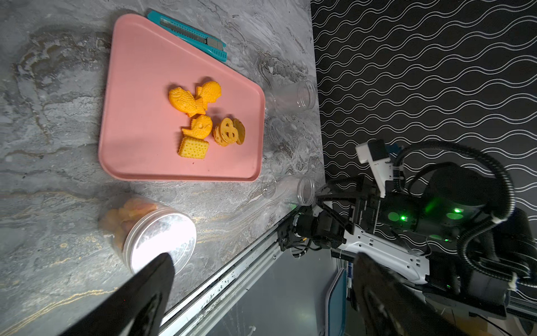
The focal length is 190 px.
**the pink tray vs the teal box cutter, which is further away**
The teal box cutter.

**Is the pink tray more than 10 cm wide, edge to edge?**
Yes.

